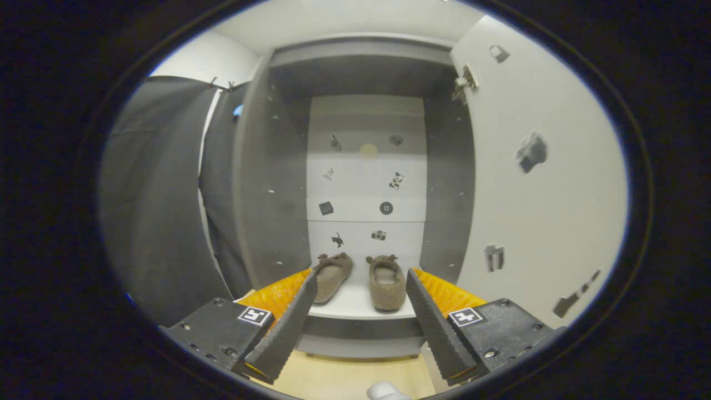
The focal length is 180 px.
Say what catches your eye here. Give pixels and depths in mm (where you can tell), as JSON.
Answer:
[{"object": "cabinet door", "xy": [541, 178]}, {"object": "white back panel", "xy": [366, 183], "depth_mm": 497}]

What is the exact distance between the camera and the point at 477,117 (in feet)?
0.697

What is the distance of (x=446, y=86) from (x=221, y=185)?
1.029 meters

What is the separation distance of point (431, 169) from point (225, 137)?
3.387 ft

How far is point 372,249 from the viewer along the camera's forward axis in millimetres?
513

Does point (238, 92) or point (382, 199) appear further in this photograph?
point (238, 92)

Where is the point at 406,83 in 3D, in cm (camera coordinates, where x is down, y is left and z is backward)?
(-38.3, -12.2, -36.9)

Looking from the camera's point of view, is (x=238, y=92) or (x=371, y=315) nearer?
(x=371, y=315)

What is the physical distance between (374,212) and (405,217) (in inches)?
3.51

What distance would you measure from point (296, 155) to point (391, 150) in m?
0.259

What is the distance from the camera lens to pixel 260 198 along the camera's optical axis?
0.272 metres

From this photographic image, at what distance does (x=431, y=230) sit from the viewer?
44.0 cm

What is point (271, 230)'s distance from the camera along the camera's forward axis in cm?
30.6

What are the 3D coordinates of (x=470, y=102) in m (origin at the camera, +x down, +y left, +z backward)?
(-0.205, -0.186, -0.219)

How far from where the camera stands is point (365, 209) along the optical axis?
50.2cm

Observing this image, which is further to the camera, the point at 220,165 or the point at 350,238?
the point at 220,165

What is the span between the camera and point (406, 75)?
0.325m

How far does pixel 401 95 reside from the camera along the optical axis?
0.460 meters
